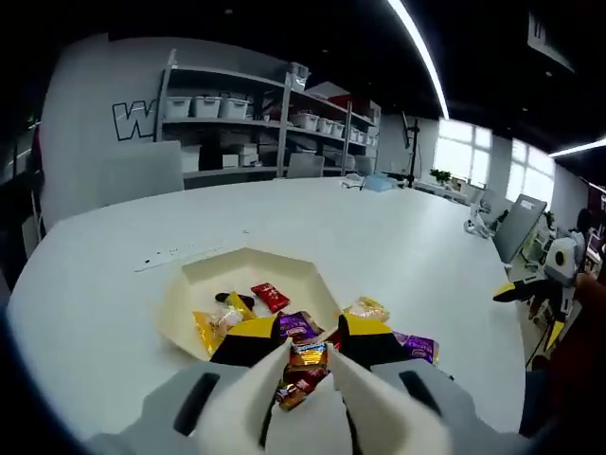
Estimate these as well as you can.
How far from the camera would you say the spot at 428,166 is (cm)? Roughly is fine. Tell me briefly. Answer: Roughly 438 centimeters from the viewpoint.
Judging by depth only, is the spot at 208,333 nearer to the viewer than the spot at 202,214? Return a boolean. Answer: True
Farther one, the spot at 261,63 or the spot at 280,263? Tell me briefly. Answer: The spot at 261,63 sits farther back.
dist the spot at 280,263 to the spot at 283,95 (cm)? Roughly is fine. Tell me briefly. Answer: The distance is about 243 centimeters.
